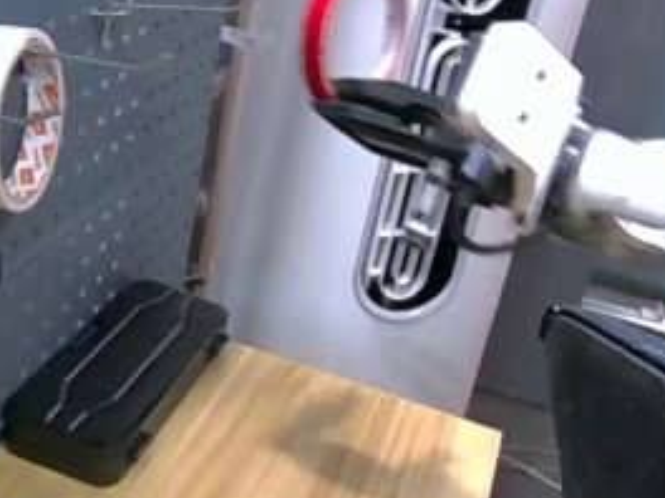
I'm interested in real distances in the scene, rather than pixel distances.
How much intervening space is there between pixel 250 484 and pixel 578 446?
20.15 inches

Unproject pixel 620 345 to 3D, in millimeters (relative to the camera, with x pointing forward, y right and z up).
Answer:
(111, 31, -11)

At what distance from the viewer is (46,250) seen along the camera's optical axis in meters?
0.54

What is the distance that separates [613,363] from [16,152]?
0.41 metres

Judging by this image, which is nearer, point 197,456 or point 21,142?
point 21,142

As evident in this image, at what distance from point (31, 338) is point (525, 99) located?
301mm

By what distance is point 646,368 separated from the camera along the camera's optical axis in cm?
10.5

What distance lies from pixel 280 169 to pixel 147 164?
1.204 ft

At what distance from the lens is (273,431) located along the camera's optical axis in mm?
657

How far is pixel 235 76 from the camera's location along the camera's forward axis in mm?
803

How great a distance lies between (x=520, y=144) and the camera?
532 millimetres

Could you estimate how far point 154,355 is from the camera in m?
0.66

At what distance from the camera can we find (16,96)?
469 mm

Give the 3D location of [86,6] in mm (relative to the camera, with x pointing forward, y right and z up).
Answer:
(534, -136, 134)

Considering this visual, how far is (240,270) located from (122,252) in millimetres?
430

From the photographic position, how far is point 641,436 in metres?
0.10

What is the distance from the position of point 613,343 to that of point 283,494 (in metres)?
0.51

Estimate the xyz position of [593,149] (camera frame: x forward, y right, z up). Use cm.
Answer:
(54.9, 13.7, 5.3)

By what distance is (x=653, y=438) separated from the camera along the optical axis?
0.331ft
